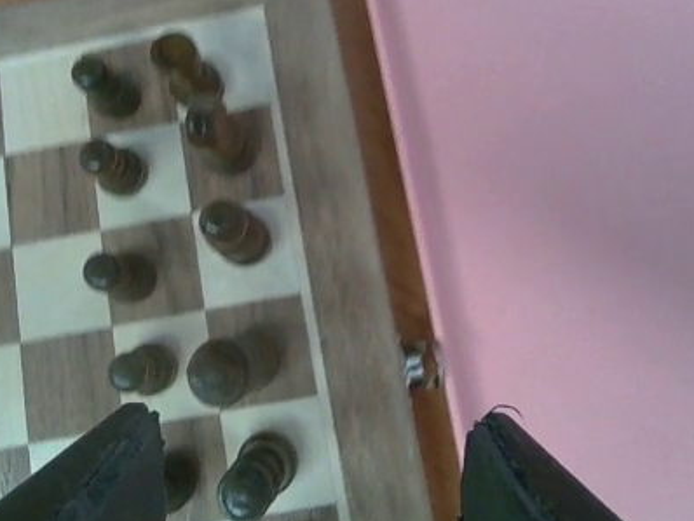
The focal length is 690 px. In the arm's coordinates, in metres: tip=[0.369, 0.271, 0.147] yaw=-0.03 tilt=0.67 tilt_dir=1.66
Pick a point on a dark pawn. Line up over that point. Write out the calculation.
Dark pawn: pixel (262, 469)
Spot straight below the gripper: (353, 400)
Error right in the picture ≈ -0.020 m
Error up in the picture ≈ -0.014 m
Picture right, in the arm's axes = (cos(yaw), sin(yaw)) = (cos(-0.03), sin(-0.03)) = (1.000, -0.030)
Picture up, in the arm's axes = (-sin(yaw), cos(yaw)) = (0.030, 1.000)
Move = error right · picture right + error up · picture up = -0.020 · (1.000, -0.030) + (-0.014) · (0.030, 1.000) = (-0.020, -0.013) m
Goal = tip + move = (0.369, 0.271) + (-0.020, -0.013) = (0.349, 0.258) m
Distance to move = √((-0.020)² + (-0.013)²) = 0.024 m
Lined up before the move (within 0.02 m)? 0.024 ≥ 0.02, so no
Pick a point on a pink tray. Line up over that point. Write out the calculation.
Pink tray: pixel (621, 37)
Spot straight below the gripper: (353, 400)
Error right in the picture ≈ 0.092 m
Error up in the picture ≈ 0.122 m
Picture right, in the arm's axes = (cos(yaw), sin(yaw)) = (cos(-0.03), sin(-0.03)) = (1.000, -0.030)
Picture up, in the arm's axes = (-sin(yaw), cos(yaw)) = (0.030, 1.000)
Move = error right · picture right + error up · picture up = 0.092 · (1.000, -0.030) + 0.122 · (0.030, 1.000) = (0.096, 0.119) m
Goal = tip + move = (0.369, 0.271) + (0.096, 0.119) = (0.465, 0.390) m
Distance to move = √(0.096² + 0.119²) = 0.153 m
Lined up before the move (within 0.02 m)? 0.153 ≥ 0.02, so no
